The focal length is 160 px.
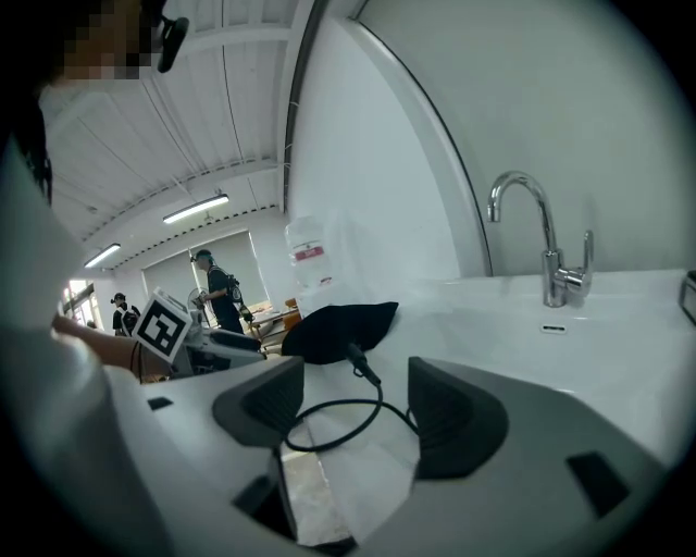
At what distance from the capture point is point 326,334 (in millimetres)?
352

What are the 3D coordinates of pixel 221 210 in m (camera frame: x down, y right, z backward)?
(-1.454, -2.944, -2.974)

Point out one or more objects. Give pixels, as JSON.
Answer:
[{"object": "cord", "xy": [339, 441]}]

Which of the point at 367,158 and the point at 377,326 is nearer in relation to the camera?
the point at 377,326

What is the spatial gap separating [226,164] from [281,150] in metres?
0.90

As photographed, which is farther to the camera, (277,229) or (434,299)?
(277,229)

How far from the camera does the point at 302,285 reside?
1.13 meters

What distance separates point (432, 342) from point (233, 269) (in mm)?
4509

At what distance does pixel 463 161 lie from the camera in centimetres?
43.2

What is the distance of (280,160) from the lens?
2.06 m

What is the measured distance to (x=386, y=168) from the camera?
580 millimetres

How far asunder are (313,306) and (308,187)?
1.36 meters

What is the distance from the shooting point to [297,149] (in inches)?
66.27

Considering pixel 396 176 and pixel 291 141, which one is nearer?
pixel 396 176

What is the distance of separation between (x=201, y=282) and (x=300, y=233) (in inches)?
148.42

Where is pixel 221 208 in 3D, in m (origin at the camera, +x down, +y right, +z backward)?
(-1.460, -2.860, -2.880)

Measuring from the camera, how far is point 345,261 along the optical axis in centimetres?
127.4

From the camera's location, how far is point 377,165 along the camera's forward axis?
24.52 inches
